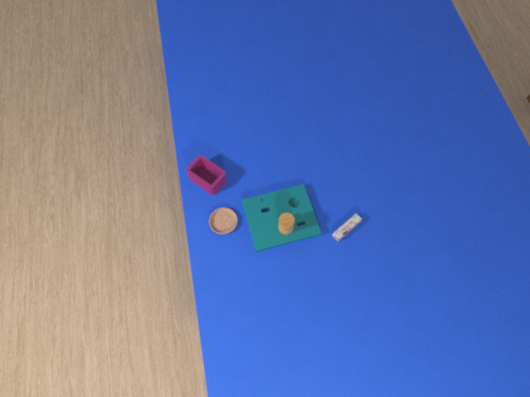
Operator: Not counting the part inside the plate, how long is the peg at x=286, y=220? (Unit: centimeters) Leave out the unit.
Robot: 4
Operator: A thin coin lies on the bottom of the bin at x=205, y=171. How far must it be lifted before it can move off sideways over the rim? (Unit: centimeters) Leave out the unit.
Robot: 3
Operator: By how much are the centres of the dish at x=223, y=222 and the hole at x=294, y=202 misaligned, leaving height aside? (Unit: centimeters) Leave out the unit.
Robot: 17
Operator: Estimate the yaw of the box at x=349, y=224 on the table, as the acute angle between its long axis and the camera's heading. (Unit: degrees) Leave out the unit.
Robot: 50
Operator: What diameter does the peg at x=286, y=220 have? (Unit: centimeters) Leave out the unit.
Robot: 3
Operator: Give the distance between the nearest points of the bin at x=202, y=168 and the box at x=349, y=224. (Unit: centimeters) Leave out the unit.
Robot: 28
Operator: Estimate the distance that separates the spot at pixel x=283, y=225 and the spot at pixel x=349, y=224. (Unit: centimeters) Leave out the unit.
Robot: 16
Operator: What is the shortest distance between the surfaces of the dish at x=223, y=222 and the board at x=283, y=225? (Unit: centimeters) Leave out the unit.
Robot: 2
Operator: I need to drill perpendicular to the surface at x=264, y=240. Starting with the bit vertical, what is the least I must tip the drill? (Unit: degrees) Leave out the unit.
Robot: 0
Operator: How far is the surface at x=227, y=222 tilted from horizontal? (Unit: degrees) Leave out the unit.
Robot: 0
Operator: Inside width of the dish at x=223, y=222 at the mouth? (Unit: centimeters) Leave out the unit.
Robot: 6
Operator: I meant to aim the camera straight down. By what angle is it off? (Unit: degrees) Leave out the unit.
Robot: 25
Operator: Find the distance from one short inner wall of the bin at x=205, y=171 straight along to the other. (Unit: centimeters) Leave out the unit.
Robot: 7
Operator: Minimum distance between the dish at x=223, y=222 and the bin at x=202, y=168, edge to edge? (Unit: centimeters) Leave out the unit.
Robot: 4
